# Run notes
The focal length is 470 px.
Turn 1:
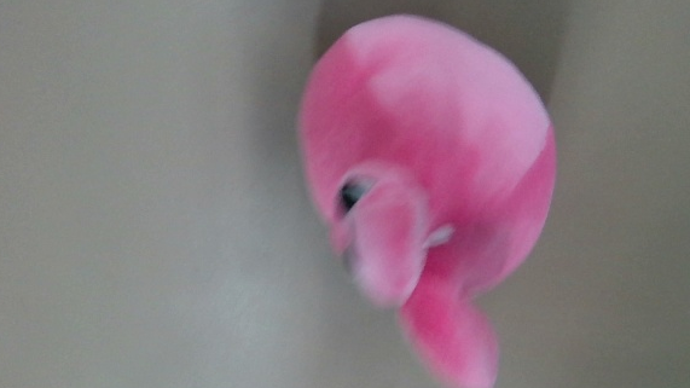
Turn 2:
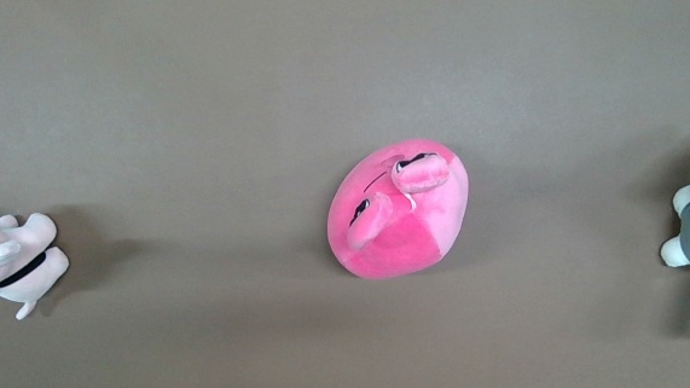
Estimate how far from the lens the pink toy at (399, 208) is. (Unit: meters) 0.493
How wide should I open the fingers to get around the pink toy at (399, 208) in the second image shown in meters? 0.162
